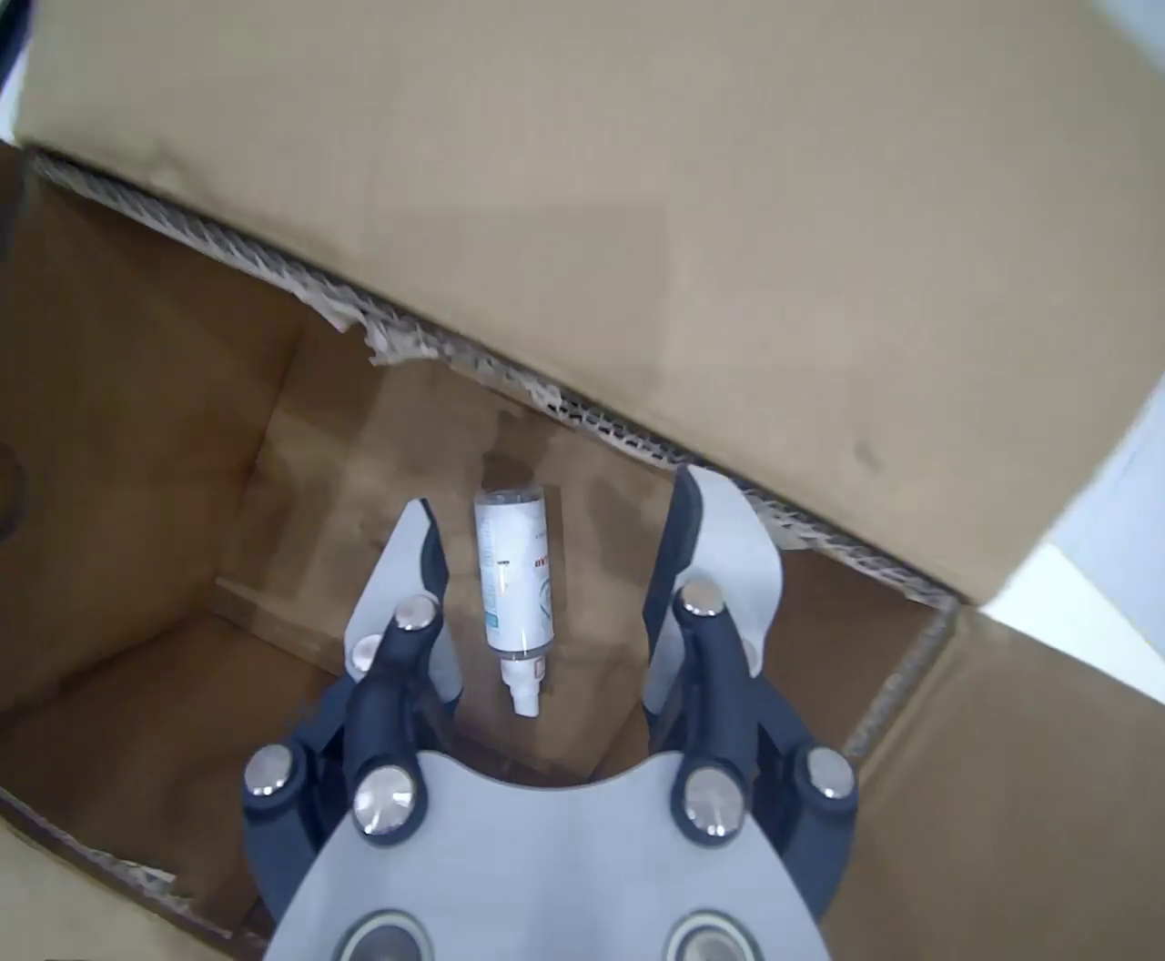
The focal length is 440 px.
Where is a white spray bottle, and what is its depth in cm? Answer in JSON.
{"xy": [512, 583], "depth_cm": 23.0}
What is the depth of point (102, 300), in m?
0.135
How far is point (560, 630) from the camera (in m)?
0.282
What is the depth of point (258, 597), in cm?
28.3
